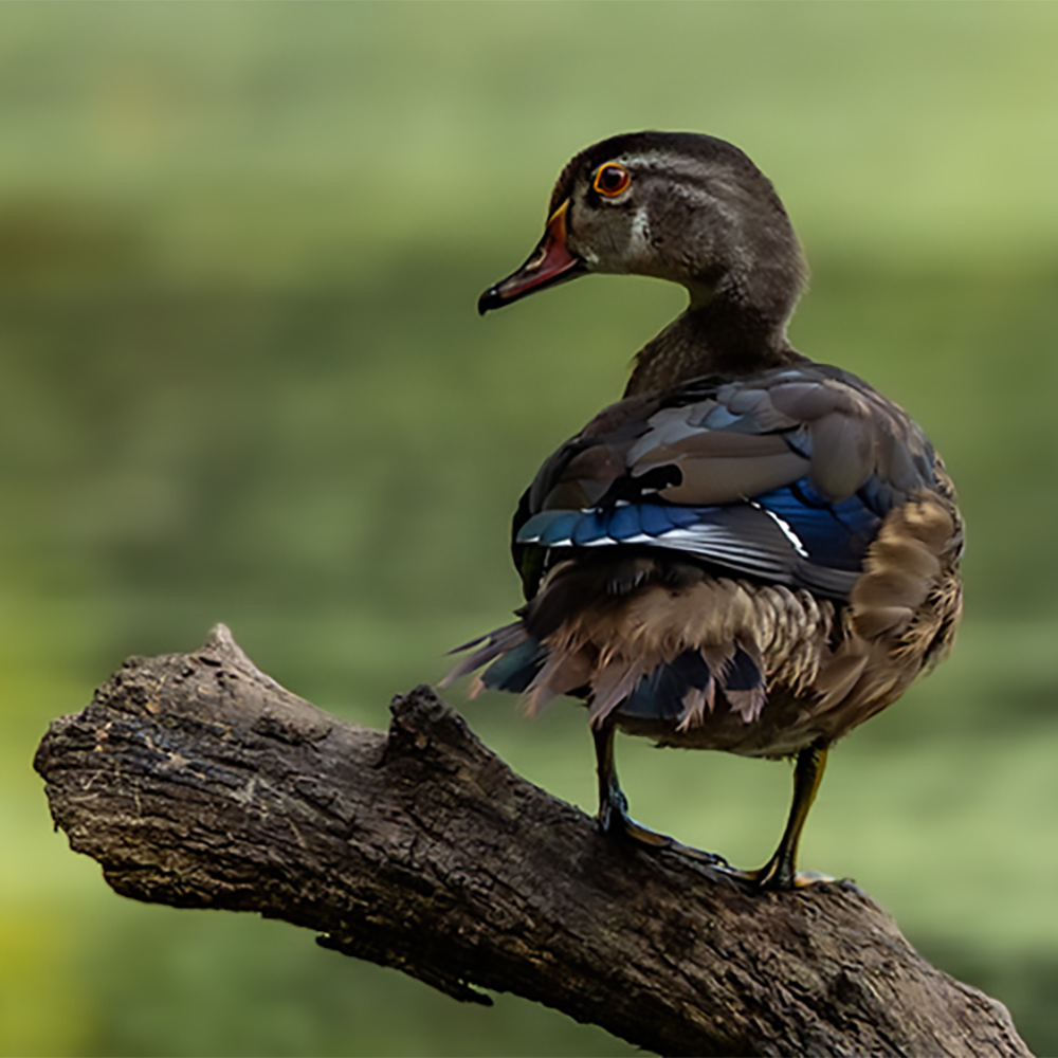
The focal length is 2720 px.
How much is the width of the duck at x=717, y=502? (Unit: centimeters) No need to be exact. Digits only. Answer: 15
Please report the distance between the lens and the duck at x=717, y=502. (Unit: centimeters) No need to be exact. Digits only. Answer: 92
